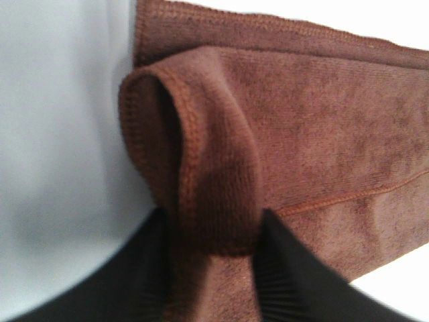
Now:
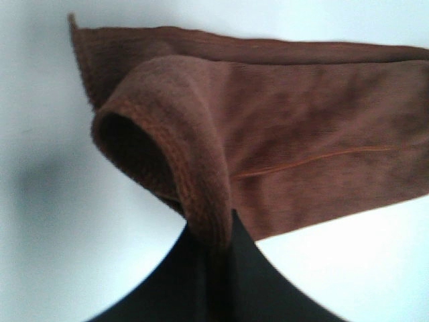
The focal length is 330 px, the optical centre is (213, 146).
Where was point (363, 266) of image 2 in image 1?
out of view
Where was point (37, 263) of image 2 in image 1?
out of view
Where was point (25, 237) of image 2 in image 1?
out of view
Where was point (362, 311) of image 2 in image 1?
out of view
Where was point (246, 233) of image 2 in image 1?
on the gripper
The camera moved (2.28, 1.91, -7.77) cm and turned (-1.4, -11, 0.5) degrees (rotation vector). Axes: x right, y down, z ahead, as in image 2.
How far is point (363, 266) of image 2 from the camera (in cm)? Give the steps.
In image 1: out of view, so can't triangulate
Depth by eye ≈ 29.4 cm
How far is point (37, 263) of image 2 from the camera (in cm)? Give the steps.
In image 1: out of view, so can't triangulate
Depth by eye ≈ 19.0 cm
